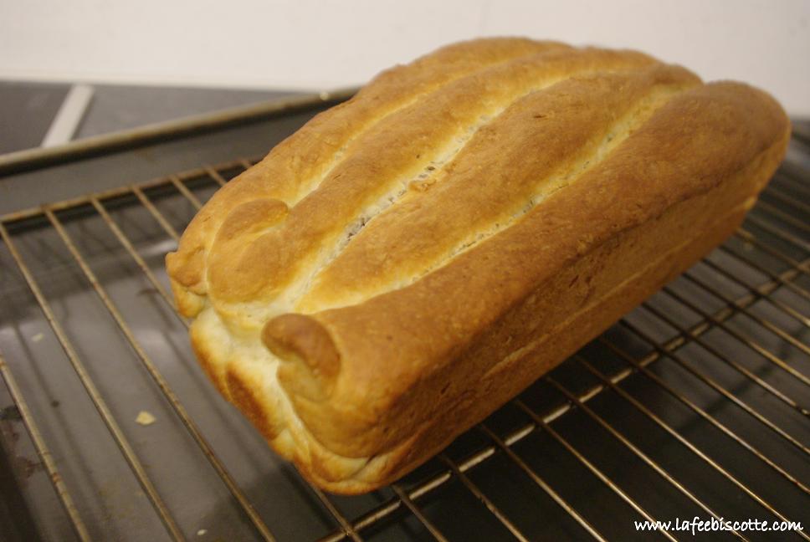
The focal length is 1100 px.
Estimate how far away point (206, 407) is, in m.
0.396
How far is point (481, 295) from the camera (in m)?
0.346
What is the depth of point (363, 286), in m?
0.344
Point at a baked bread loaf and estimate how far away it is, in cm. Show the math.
Position in the image: (459, 239)
Edges: (208, 369), (761, 93)
Span in the image = sqrt((761 - 208)^2 + (369 - 93)^2) = 618 px
Real span ≈ 21.0 cm
Depth = focal length * real span / span in the image = 1100 * 21.0 / 618 = 37.4 cm
